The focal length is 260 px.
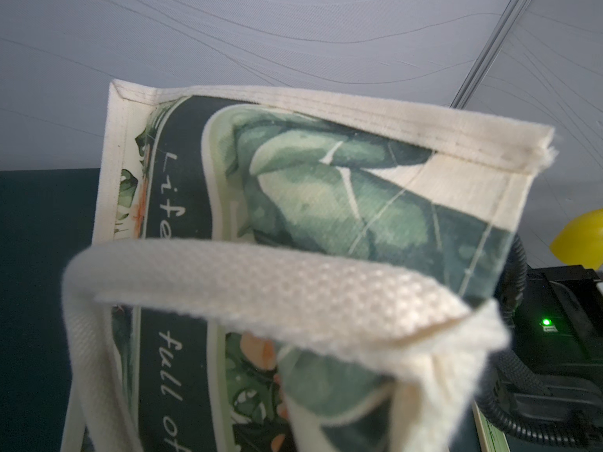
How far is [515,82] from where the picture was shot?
2.119 feet

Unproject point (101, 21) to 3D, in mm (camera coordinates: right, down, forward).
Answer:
(-288, -279, 400)

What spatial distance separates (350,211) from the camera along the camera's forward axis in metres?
0.07

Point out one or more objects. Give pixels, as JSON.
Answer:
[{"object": "looped handle", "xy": [279, 283]}]

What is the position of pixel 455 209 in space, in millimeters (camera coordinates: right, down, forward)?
(37, -4, 59)

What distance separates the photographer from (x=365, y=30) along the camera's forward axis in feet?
1.75

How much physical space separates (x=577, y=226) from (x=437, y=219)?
0.63 metres

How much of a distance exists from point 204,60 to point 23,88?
26.2 cm

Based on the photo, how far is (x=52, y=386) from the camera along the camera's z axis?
314 millimetres

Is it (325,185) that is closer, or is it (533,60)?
(325,185)

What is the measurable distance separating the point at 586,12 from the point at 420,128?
33.87 inches

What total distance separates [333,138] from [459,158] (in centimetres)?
3.4

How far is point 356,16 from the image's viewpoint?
50.7cm

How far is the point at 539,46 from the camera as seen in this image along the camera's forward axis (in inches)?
23.25

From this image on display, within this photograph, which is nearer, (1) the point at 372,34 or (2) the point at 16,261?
(2) the point at 16,261

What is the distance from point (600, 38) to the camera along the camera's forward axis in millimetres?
496

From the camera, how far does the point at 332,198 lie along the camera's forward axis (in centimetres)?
6.7

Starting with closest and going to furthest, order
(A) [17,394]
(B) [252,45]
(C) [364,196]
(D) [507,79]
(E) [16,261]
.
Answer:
(C) [364,196]
(A) [17,394]
(E) [16,261]
(B) [252,45]
(D) [507,79]
